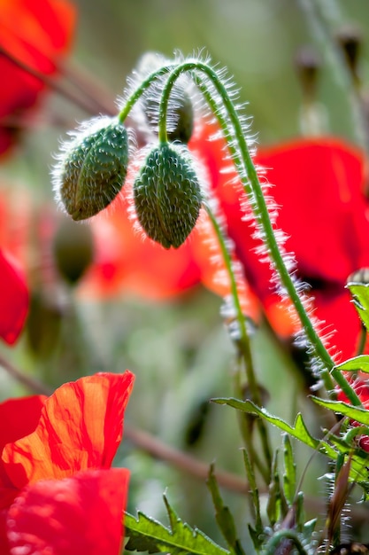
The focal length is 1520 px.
[request] Say the depth of the curved stem at pixel x=257, y=209.
[reply] The range from the camera to the curved stem at pixel x=257, y=209 is 10.8 in.
[request] Give me the range from the camera to the surface at x=71, y=202.
[reply] Relative to the camera, the surface at x=71, y=202 sits at a depth of 11.8 in.
[request] For this image, determine the depth of the poppy seed pod at pixel x=167, y=195.
[reply] The poppy seed pod at pixel x=167, y=195 is at a depth of 11.5 in.
[request] What distance separates the green leaf at pixel x=281, y=425 from the surface at x=168, y=155?
[reply] The Euclidean distance from the green leaf at pixel x=281, y=425 to the surface at x=168, y=155 measures 2.4 in.
[request] Is the green leaf at pixel x=281, y=425 more distant from the camera than 6.7 in? (yes/no)
[reply] Yes.
[request] What's the depth of the surface at x=168, y=155 in this frame?
[reply] Measured from the camera, the surface at x=168, y=155 is 11.4 in away.
[request] camera to the surface at x=121, y=392 distance pls
[reply] The z-distance from the camera to the surface at x=121, y=392 is 10.4 in.
[request] Checking: how far is the surface at x=100, y=207 from my camera right now?
[reply] Looking through the camera, the surface at x=100, y=207 is about 11.7 in away.
